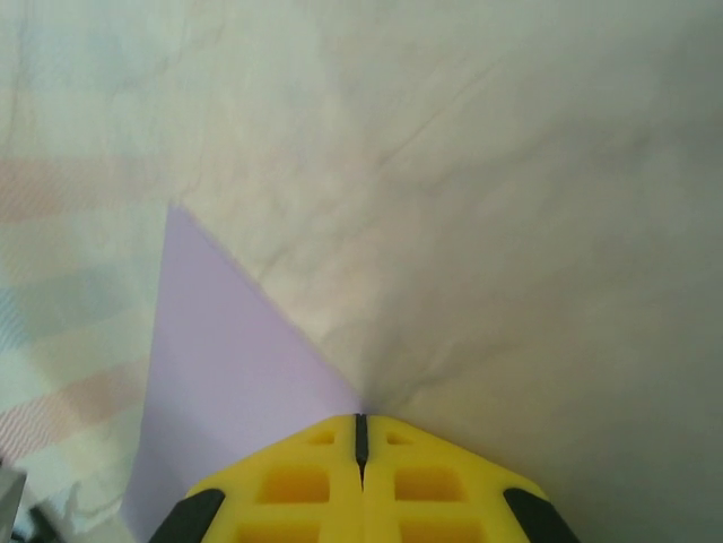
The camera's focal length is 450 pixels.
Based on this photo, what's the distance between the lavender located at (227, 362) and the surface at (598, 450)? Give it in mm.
95 mm

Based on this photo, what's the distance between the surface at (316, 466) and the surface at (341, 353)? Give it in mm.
27 mm

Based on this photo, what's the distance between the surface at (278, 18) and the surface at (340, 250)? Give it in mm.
44 mm

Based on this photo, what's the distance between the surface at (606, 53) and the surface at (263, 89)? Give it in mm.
60 mm

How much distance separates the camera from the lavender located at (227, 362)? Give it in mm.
126 mm

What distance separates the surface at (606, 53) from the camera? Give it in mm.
50 mm

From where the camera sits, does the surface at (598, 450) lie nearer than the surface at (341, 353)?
yes

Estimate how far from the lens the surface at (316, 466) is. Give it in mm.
70 mm

